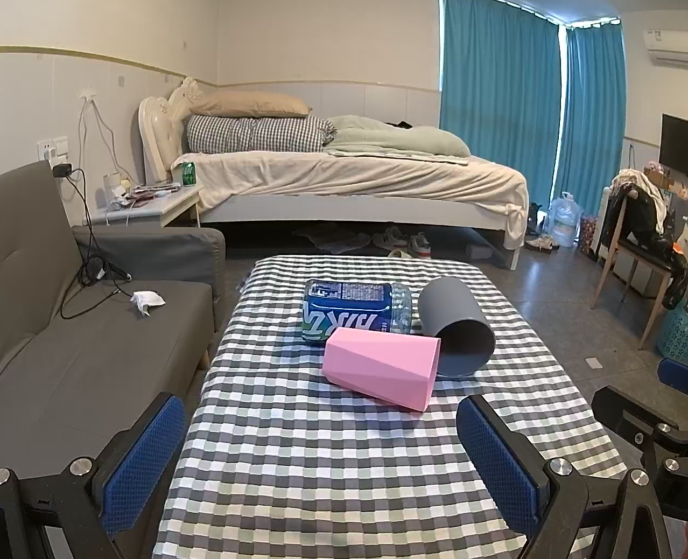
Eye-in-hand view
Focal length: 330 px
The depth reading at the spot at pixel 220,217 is 1.62 m.
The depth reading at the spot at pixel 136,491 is 0.06 m.
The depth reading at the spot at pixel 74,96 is 0.82 m.
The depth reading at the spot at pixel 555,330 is 1.32 m.
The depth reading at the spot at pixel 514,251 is 1.82 m.
